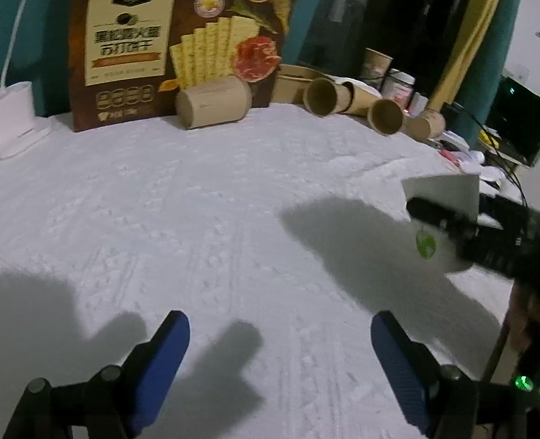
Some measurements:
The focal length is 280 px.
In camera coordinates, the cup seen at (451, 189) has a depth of 7 inches.
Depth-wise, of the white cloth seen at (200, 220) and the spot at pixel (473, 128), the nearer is the white cloth seen at (200, 220).
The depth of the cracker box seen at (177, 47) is 13 inches.
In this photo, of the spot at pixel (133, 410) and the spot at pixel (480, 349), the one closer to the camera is the spot at pixel (133, 410).
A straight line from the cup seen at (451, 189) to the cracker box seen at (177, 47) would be 14 inches long.
